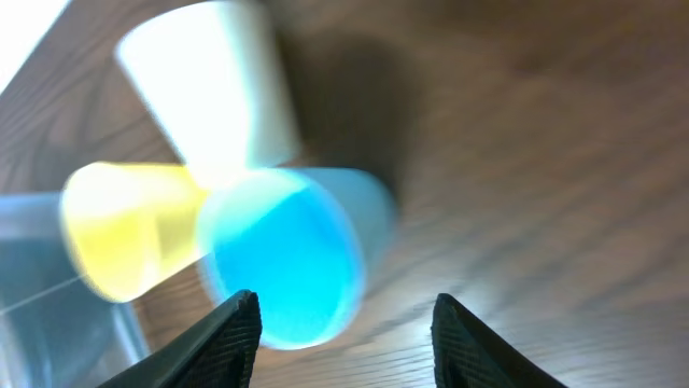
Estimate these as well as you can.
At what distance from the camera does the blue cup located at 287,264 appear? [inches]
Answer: About 7.3 inches.
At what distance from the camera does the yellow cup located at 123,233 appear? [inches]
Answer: About 8.0 inches.
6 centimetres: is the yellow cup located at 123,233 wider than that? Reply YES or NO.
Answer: YES.
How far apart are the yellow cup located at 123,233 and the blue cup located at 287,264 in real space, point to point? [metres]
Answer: They're about 0.101 metres apart.
